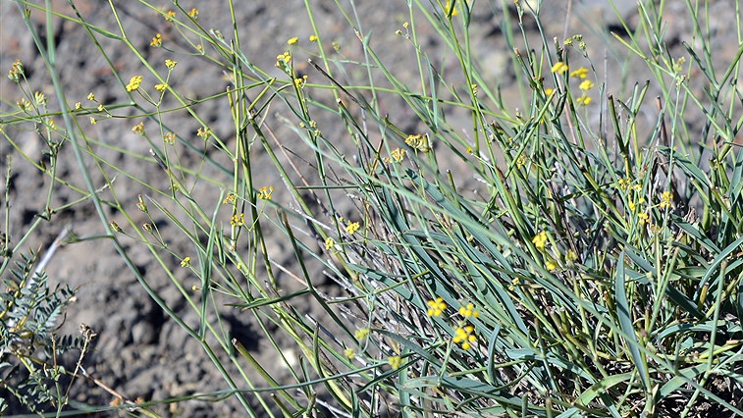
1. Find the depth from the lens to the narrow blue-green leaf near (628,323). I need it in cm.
74.7 cm
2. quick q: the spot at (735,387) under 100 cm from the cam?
yes
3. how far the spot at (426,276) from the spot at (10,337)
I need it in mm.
283 mm
